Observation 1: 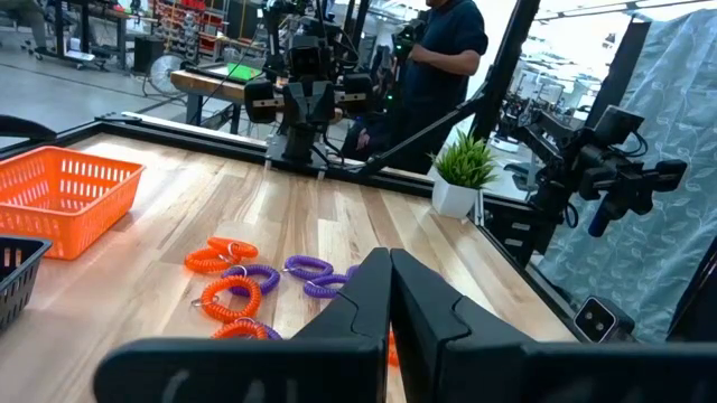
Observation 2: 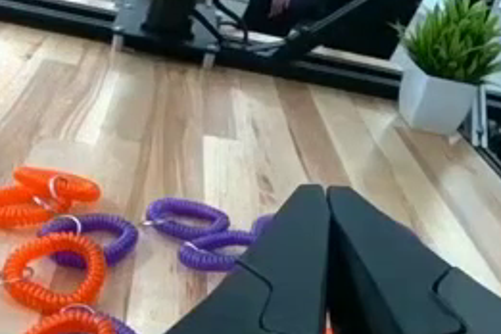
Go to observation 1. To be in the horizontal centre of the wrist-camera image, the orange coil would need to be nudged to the right.
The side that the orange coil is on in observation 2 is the left.
